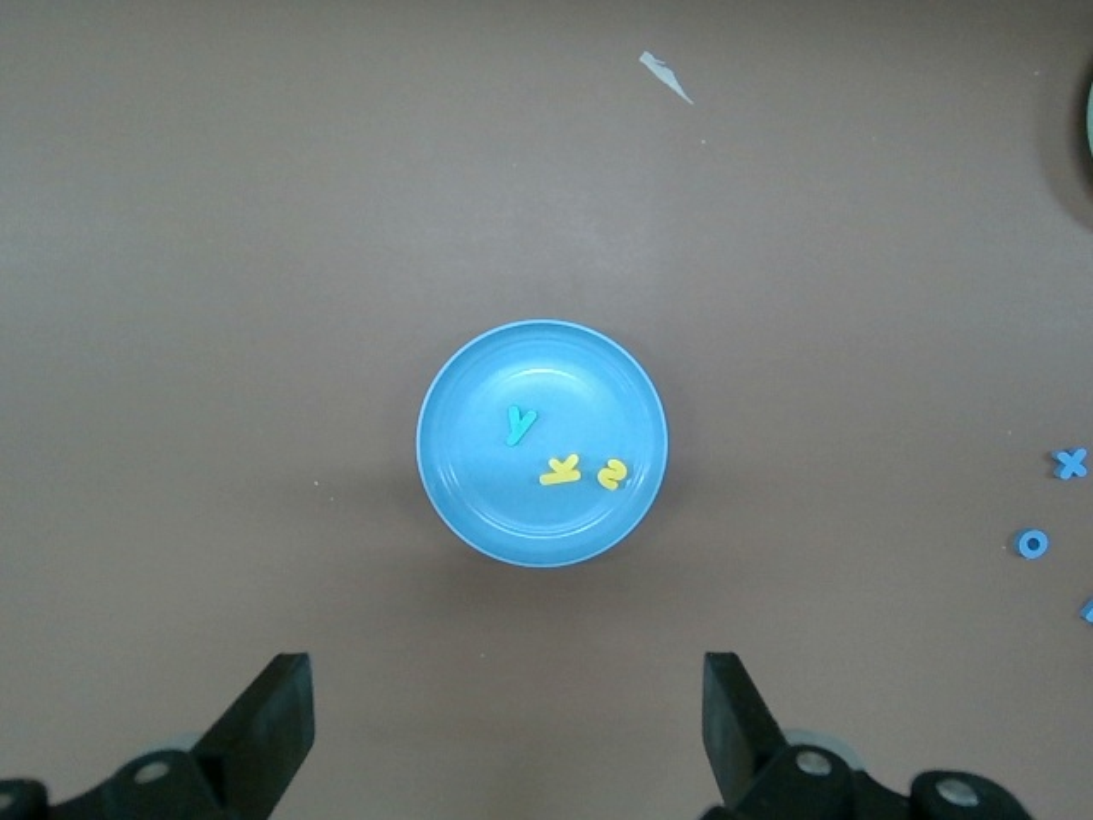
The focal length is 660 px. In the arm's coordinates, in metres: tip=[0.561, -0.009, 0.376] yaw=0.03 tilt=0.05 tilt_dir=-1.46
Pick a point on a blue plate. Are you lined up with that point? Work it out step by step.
Blue plate: pixel (540, 422)
Going straight down, the gripper lands at: (537, 429)
Error right in the image ≈ 0.002 m
Error up in the image ≈ 0.006 m
Image right, in the arm's axes = (cos(yaw), sin(yaw)) = (cos(0.03), sin(0.03)) = (1.000, 0.030)
Image up, in the arm's axes = (-sin(yaw), cos(yaw)) = (-0.030, 1.000)
Move = error right × image right + error up × image up = 0.002 × (1.000, 0.030) + 0.006 × (-0.030, 1.000) = (0.002, 0.006) m
New position = tip + move = (0.561, -0.009) + (0.002, 0.006) = (0.563, -0.003) m
Length of the move = √(0.002² + 0.006²) = 0.006 m
Lined up (within 0.02 m)? 0.006 < 0.02, so yes
